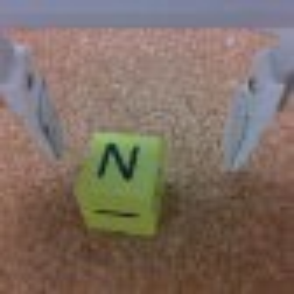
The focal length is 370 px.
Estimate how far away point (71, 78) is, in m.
0.262
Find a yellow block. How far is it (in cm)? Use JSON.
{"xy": [120, 187], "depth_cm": 15.9}
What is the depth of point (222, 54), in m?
0.272
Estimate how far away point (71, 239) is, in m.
0.181
